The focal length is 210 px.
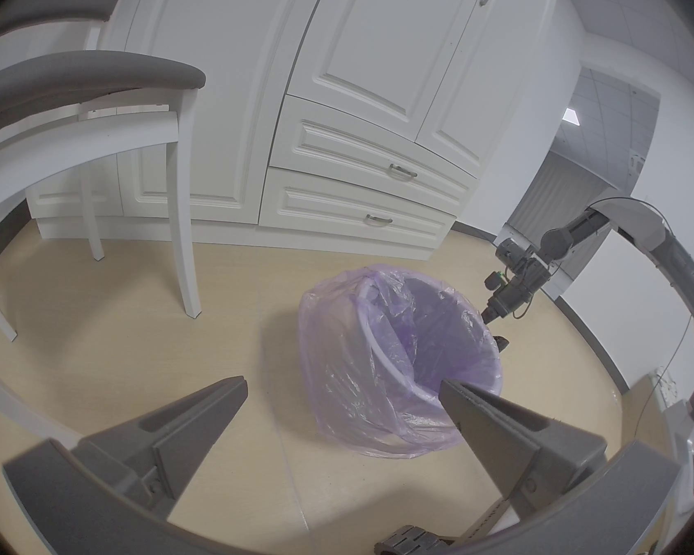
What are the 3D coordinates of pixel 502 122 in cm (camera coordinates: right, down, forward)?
(60.5, -59.8, 59.5)

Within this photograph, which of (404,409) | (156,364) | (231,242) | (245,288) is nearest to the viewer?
(404,409)

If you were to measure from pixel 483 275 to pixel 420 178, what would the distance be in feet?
2.94

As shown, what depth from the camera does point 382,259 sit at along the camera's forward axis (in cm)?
87.9

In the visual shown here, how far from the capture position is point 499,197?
5.671 ft

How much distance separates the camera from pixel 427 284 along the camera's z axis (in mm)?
354

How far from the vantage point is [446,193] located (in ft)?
2.46

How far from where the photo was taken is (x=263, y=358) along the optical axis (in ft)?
1.29

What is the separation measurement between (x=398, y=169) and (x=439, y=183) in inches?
7.98

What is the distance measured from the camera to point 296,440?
0.979 feet

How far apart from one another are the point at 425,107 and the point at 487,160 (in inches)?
15.71

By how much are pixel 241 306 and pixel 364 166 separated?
51.0cm

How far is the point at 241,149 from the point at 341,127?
0.26 meters

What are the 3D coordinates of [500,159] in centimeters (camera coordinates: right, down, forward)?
(129.6, -98.9, 141.0)

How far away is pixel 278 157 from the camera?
1.595 ft

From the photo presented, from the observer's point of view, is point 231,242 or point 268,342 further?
point 231,242

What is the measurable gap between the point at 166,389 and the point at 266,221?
49.6 centimetres

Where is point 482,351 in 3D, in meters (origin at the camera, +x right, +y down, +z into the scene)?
(0.207, 0.113, 0.283)

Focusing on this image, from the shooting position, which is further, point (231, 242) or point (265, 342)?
point (231, 242)

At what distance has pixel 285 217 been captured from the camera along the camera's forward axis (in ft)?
2.02

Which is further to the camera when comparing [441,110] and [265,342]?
[441,110]

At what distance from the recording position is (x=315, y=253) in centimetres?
74.4

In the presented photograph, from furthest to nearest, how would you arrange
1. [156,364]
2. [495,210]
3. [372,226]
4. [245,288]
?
[495,210] > [372,226] > [245,288] > [156,364]
